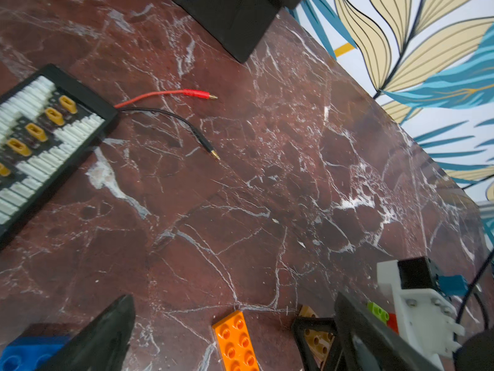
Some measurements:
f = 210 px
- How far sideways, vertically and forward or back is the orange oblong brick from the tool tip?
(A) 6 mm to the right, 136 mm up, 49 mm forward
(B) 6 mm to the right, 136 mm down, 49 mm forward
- B
